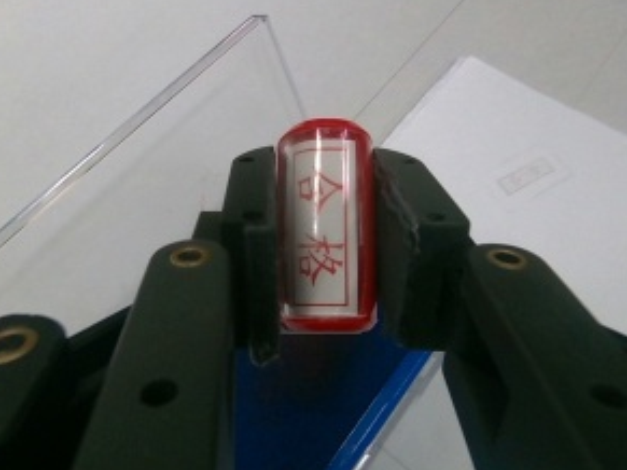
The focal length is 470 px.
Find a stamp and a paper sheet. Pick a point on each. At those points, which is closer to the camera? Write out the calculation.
Stamp: pixel (324, 227), depth ~ 10.4 cm
Paper sheet: pixel (578, 201), depth ~ 22.7 cm
Compare the depths: 10.4 < 22.7
Closer to the camera: stamp
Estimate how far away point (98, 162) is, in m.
0.246
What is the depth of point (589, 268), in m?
0.213
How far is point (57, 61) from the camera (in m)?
0.288
